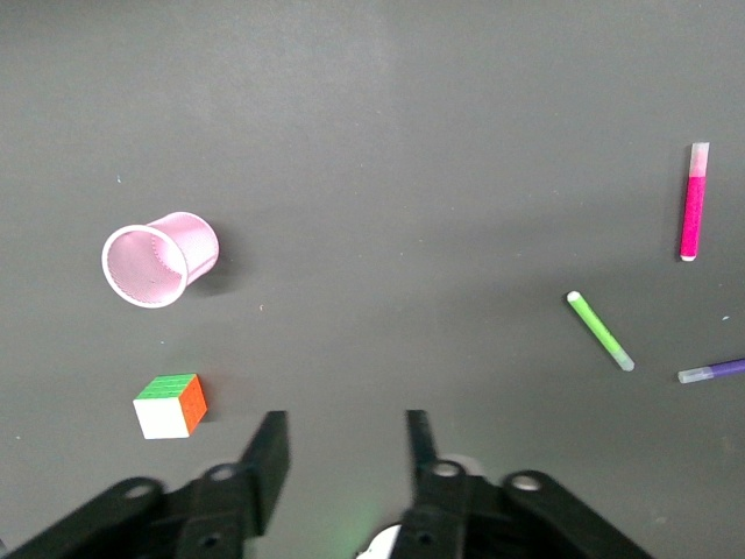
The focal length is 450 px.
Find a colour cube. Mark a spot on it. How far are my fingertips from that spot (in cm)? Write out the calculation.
Where the fingertips would meet: pixel (347, 455), depth ≈ 16.4 cm
Colour cube: pixel (170, 405), depth ≈ 56.8 cm
Forward = object depth - fingertip depth = 56.8 - 16.4 = 40.4 cm
Right of the fingertips ≈ -25.0 cm
Down from the fingertips ≈ 9.2 cm
Distance = sqrt(forward^2 + right^2 + down^2) = sqrt(40.4^2 + (-25.0)^2 + 9.2^2) = 48.4 cm
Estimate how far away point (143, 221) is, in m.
0.548
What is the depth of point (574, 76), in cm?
46.9
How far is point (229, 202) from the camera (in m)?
0.534
